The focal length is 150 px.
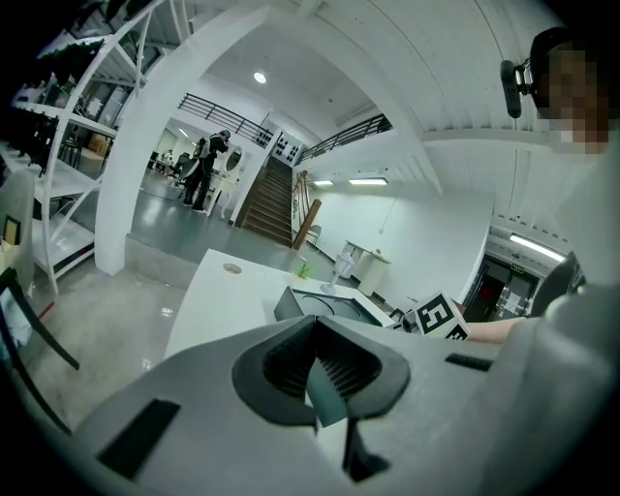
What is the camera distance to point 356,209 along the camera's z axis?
3777 millimetres

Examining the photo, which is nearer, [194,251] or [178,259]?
[178,259]

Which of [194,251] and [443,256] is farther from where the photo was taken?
[443,256]

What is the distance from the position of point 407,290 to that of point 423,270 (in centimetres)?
44.1

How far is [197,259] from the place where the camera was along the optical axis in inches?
46.00

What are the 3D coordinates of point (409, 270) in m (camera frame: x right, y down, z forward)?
(1.743, 0.458, 2.316)

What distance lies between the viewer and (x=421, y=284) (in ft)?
6.804

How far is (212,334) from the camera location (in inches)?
7.58

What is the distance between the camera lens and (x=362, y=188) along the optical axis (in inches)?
149.91

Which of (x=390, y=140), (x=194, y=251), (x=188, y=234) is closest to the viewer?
(x=194, y=251)

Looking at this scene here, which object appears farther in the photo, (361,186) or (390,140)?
(361,186)

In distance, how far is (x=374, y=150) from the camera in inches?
87.85

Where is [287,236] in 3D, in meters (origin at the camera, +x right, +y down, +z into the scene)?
(-0.584, -0.200, 3.401)

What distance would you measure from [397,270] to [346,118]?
19.287ft

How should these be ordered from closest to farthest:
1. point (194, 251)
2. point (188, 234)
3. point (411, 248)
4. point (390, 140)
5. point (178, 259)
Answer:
point (178, 259) < point (194, 251) < point (188, 234) < point (390, 140) < point (411, 248)

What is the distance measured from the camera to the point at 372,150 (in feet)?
7.445

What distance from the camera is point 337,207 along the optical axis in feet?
14.360

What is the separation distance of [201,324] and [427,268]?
2.858 metres

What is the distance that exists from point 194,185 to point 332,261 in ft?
11.685

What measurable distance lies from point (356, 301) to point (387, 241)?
280.4 centimetres

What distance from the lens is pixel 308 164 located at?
4435 millimetres

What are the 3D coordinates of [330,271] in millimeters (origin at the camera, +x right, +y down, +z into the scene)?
(394, 555, 3007)

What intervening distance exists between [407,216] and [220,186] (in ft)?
11.992
